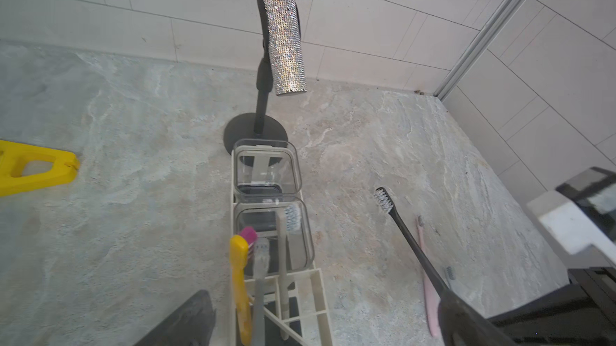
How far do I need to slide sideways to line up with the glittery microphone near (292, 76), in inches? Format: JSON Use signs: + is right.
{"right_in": -1.5}
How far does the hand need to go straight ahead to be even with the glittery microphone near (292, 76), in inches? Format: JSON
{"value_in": 8.5}
